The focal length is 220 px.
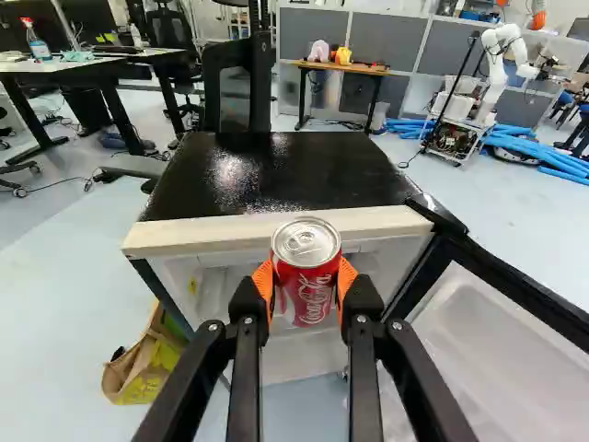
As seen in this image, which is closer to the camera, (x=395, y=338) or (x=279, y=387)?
(x=395, y=338)

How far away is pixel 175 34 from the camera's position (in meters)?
1.958

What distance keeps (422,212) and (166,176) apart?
17.47 inches

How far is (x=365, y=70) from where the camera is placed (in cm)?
230.0

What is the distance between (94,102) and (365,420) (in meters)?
3.675

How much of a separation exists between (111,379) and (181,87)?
3.023 meters

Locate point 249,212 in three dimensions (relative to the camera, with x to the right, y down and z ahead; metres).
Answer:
(-0.082, -0.029, 0.339)

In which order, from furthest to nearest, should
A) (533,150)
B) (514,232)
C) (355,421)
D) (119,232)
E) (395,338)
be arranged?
1. (533,150)
2. (514,232)
3. (119,232)
4. (395,338)
5. (355,421)

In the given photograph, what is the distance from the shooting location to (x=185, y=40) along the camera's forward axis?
203.4cm

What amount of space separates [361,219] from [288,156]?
0.787 ft

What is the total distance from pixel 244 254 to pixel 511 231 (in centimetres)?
210.5

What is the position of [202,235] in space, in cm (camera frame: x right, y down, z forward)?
(-13.6, 0.6, 29.9)

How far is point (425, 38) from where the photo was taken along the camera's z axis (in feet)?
7.738

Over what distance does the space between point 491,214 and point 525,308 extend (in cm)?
197.8

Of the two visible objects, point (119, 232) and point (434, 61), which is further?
point (434, 61)

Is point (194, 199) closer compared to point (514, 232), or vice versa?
point (194, 199)

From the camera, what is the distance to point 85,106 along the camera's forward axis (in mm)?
2351

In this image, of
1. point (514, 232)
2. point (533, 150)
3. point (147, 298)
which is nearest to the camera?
point (147, 298)

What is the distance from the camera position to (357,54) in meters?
2.594

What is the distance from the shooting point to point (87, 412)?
717 mm

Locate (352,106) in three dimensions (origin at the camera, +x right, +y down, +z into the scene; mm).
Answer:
(670, -1684, 2967)

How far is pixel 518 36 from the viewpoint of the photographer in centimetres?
168.7

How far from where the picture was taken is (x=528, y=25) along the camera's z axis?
2.422 meters
